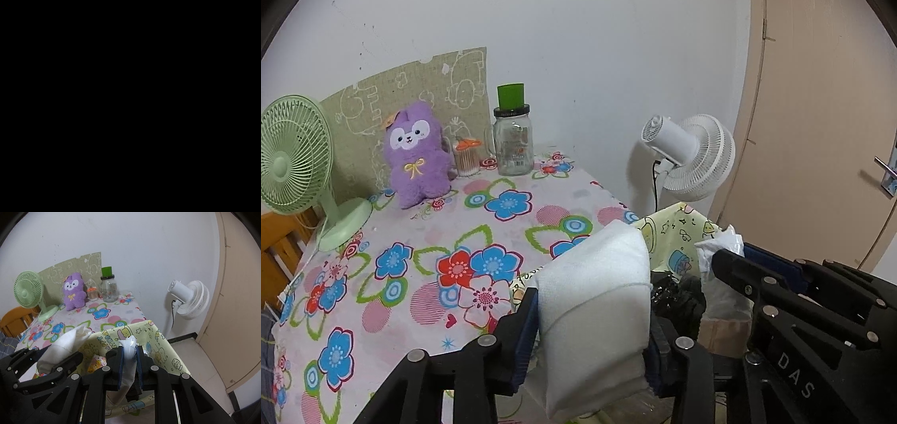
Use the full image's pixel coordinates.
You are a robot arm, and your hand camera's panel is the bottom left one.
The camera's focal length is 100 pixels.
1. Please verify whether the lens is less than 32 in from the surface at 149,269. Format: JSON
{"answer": true}
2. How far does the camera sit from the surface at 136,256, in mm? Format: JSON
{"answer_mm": 523}
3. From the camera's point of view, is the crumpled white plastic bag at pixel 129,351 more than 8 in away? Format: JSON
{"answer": false}
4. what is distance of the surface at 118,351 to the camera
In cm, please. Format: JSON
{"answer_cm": 10.6}
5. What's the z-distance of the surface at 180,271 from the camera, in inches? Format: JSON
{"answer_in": 24.2}
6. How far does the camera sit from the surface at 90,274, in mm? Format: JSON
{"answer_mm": 537}
